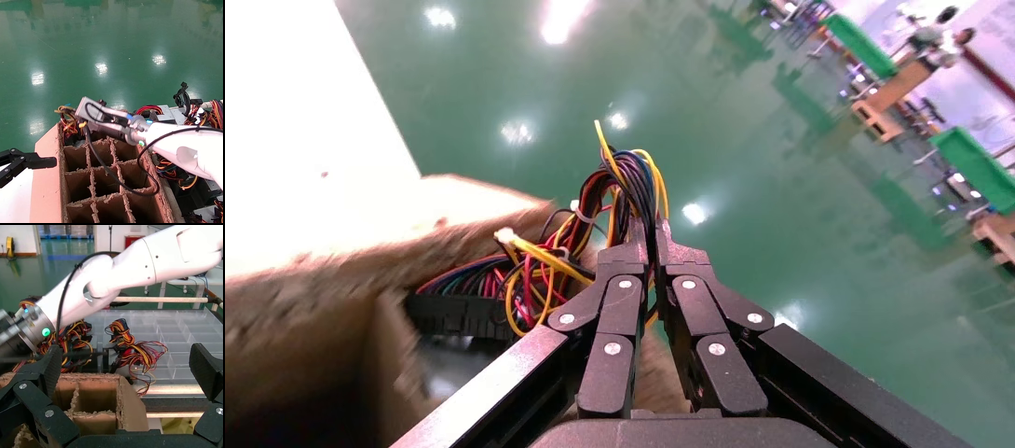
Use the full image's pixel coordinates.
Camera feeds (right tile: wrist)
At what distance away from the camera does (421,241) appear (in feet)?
0.639

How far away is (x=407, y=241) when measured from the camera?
0.190 m
